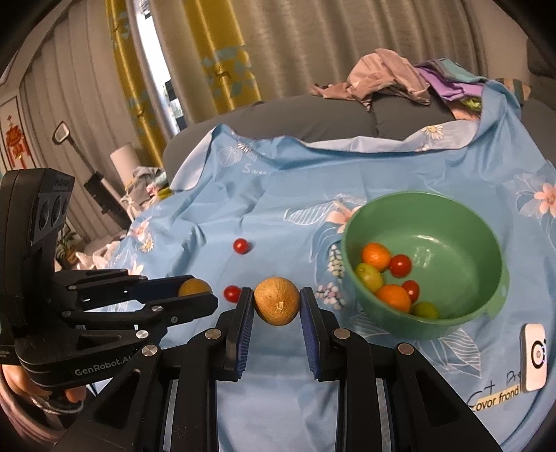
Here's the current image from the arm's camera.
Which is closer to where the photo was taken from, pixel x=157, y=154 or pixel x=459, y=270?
Pixel x=459, y=270
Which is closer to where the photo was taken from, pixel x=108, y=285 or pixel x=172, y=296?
Pixel x=108, y=285
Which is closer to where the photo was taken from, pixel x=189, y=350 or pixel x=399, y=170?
Pixel x=189, y=350
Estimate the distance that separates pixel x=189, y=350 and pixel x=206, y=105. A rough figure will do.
118 cm
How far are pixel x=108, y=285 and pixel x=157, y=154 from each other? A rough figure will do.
126 cm
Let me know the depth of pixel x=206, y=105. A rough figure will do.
92 cm
